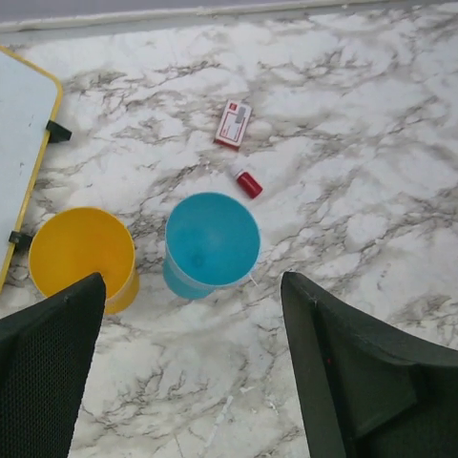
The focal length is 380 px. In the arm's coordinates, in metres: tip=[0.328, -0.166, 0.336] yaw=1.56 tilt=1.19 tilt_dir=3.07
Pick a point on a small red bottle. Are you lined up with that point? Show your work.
Small red bottle: at (240, 176)
Spot straight below the gripper: (162, 329)
Offset right in the image ≈ 0.097 m
Offset up in the image ≈ 0.199 m
Image right, in the arm's axes = (cos(yaw), sin(yaw)) = (cos(1.56), sin(1.56)) = (0.011, 1.000)
Image up, in the arm's axes = (-sin(yaw), cos(yaw)) = (-1.000, 0.011)
Move = offset right × image right + offset up × image up = 0.097 × (0.011, 1.000) + 0.199 × (-1.000, 0.011) = (-0.198, 0.099) m
Target = tip + move = (0.328, -0.166) + (-0.198, 0.099) = (0.130, -0.067) m
Length of the move = √((-0.198)² + 0.099²) = 0.221 m
Lined up (within 0.02 m)? 0.221 ≥ 0.02, so no
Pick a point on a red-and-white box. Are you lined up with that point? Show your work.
Red-and-white box: at (237, 114)
Spot straight below the gripper: (162, 329)
Offset right in the image ≈ 0.093 m
Offset up in the image ≈ 0.293 m
Image right, in the arm's axes = (cos(yaw), sin(yaw)) = (cos(1.56), sin(1.56)) = (0.011, 1.000)
Image up, in the arm's axes = (-sin(yaw), cos(yaw)) = (-1.000, 0.011)
Move = offset right × image right + offset up × image up = 0.093 × (0.011, 1.000) + 0.293 × (-1.000, 0.011) = (-0.292, 0.096) m
Target = tip + move = (0.328, -0.166) + (-0.292, 0.096) = (0.036, -0.070) m
Length of the move = √((-0.292)² + 0.096²) = 0.307 m
Lined up (within 0.02 m)? 0.307 ≥ 0.02, so no
